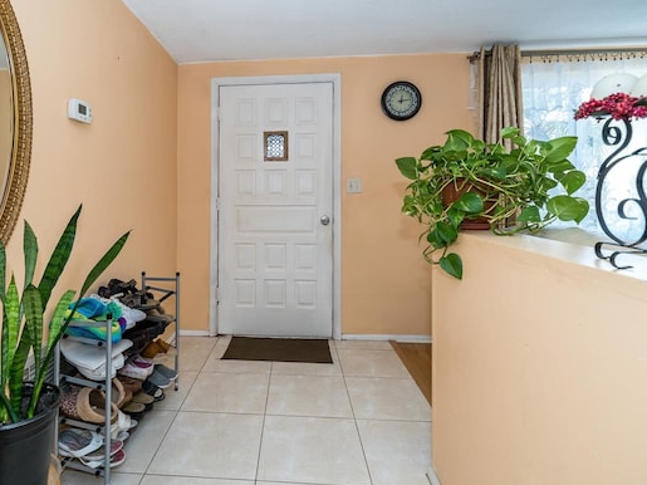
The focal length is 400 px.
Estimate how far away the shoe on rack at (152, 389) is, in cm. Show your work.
Endpoints: (141, 385), (164, 397)
Real size ≈ 12.7 cm
Size in the image = √((164 - 141)² + (397 - 385)²) = 26 px
Depth = focal length · real size / size in the image = 400 · 12.7 / 26 = 195.4 cm
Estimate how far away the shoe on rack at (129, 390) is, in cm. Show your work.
Endpoints: (126, 377), (126, 402)
Real size ≈ 11.6 cm
Size in the image = 402 - 377 = 25 px
Depth = focal length · real size / size in the image = 400 · 11.6 / 25 = 185.6 cm
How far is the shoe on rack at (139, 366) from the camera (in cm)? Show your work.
Endpoints: (127, 363), (153, 370)
Real size ≈ 12.4 cm
Size in the image = √((153 - 127)² + (370 - 363)²) = 27 px
Depth = focal length · real size / size in the image = 400 · 12.4 / 27 = 183.7 cm
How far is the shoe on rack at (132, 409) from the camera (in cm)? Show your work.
Endpoints: (125, 403), (143, 416)
Real size ≈ 10.2 cm
Size in the image = √((143 - 125)² + (416 - 403)²) = 22 px
Depth = focal length · real size / size in the image = 400 · 10.2 / 22 = 185.5 cm
